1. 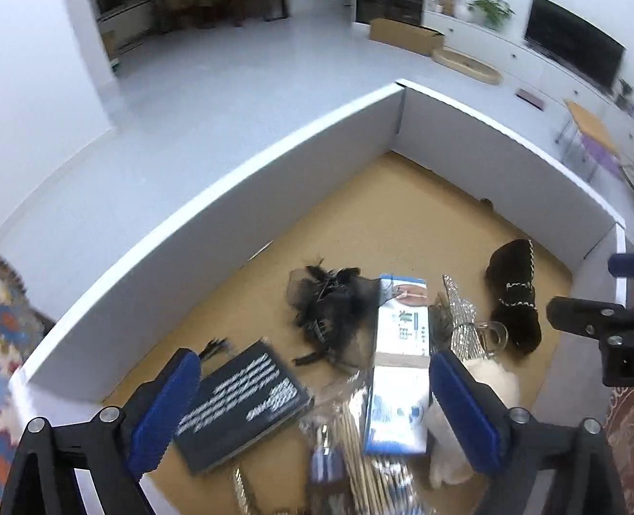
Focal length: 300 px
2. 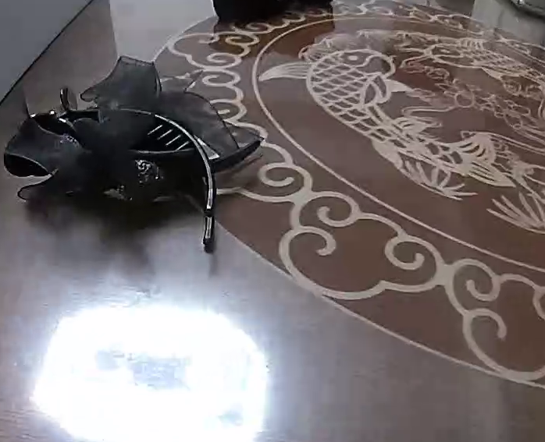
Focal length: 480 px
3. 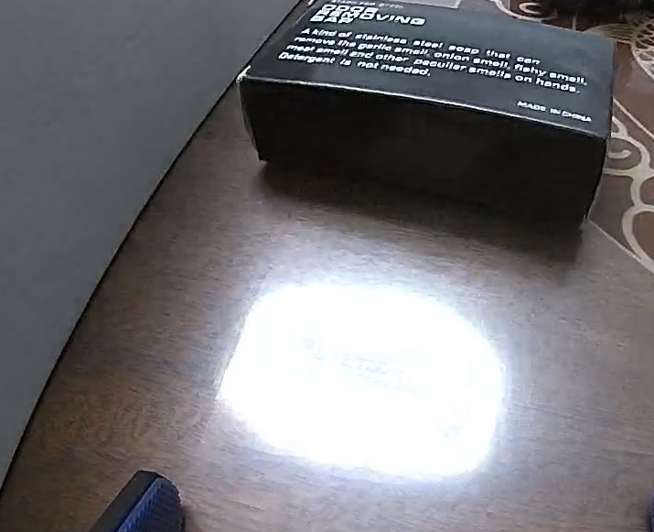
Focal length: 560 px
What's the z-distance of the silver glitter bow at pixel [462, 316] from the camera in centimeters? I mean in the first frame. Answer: Around 22.2 centimetres.
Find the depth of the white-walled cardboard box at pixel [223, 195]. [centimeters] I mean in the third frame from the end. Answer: Around 21.4 centimetres.
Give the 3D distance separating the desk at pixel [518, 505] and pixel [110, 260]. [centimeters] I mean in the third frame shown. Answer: Around 14.1 centimetres.
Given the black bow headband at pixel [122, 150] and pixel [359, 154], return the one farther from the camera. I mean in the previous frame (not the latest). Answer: Pixel [359, 154].
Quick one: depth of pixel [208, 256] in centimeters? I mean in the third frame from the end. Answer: Around 23.7 centimetres.
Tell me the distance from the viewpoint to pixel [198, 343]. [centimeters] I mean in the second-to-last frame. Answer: Around 12.1 centimetres.
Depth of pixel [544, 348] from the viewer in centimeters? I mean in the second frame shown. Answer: Around 12.7 centimetres.
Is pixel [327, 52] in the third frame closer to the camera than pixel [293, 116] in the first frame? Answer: Yes.
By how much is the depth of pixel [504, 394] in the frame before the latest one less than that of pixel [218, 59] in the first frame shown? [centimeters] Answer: 179.7 centimetres.
